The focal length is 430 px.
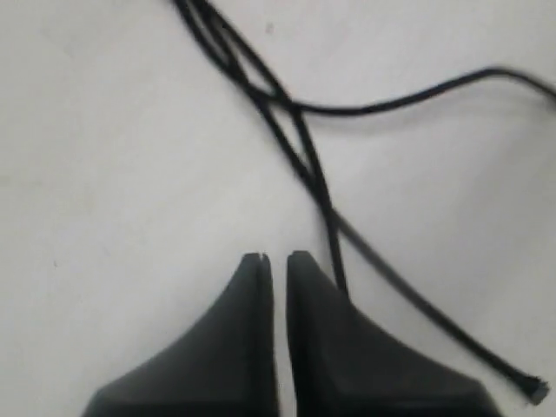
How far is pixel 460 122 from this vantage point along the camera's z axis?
11.41 inches

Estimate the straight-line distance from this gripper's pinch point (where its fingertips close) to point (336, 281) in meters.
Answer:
0.145

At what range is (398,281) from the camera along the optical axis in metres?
0.261

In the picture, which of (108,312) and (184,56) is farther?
(184,56)

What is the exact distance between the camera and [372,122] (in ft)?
0.930

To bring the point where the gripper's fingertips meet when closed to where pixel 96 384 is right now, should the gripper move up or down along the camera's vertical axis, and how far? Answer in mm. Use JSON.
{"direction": "down", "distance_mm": 73}

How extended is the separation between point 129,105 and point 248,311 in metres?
0.222

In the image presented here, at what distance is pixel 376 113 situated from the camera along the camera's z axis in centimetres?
27.9

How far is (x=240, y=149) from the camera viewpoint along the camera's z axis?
274 mm

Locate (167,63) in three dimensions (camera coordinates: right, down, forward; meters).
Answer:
(-0.072, -0.082, 0.282)

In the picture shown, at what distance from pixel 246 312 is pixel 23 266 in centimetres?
21.2

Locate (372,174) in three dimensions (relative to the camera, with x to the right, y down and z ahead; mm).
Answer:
(62, -10, 276)

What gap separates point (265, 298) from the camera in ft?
0.313

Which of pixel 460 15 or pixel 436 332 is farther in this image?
pixel 460 15

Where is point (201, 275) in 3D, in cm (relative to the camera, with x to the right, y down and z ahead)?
(-4.4, 5.1, 25.3)

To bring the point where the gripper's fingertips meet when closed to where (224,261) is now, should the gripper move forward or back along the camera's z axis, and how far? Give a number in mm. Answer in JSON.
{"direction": "forward", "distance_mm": 137}

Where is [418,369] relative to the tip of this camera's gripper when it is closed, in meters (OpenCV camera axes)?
(0.019, -0.006, -0.057)

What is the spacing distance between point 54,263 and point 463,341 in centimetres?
24.3

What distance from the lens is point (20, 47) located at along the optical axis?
0.899ft

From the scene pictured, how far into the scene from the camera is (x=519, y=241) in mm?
276

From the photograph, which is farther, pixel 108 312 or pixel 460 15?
pixel 460 15

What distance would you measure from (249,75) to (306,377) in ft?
0.754

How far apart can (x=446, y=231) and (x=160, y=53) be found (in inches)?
8.60

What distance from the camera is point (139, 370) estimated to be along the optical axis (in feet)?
0.204

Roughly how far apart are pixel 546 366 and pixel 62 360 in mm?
279
